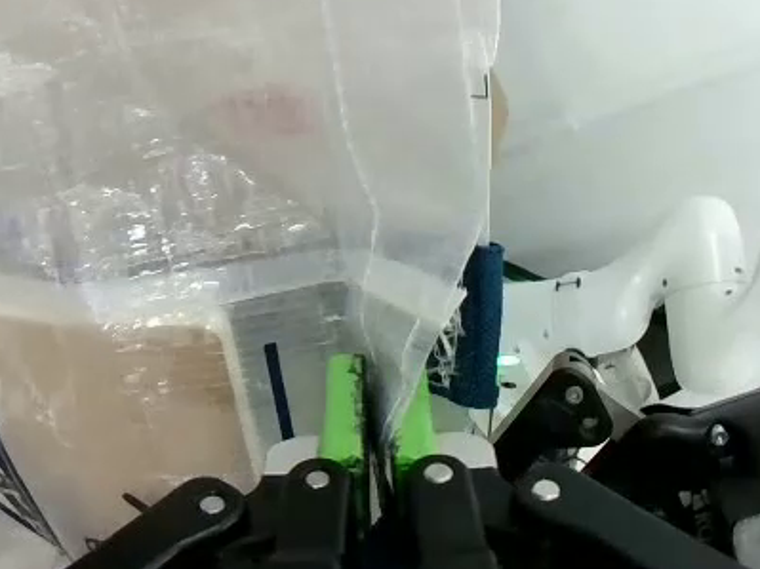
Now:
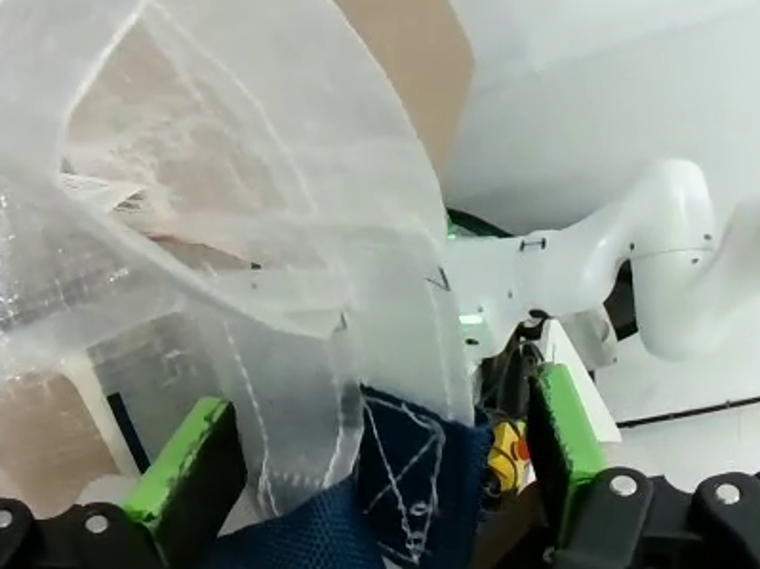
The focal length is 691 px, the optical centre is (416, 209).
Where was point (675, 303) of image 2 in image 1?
[709, 336]
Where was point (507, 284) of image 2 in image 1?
[543, 324]
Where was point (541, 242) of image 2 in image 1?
[576, 282]
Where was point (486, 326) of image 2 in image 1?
[523, 367]
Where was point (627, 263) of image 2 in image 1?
[661, 303]
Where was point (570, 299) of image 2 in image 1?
[606, 338]
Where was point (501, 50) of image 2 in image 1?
[535, 109]
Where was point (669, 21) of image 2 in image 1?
[697, 74]
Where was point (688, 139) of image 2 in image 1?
[721, 191]
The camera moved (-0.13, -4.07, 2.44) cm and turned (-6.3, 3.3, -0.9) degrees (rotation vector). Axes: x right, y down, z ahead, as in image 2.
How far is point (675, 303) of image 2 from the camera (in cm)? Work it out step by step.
In image 1: (709, 336)
Lens distortion: too large to triangulate
Depth by eye ≈ 78.2 cm
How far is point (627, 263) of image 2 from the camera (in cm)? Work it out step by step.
In image 1: (661, 303)
Lens distortion: too large to triangulate
Depth by eye ≈ 81.6 cm
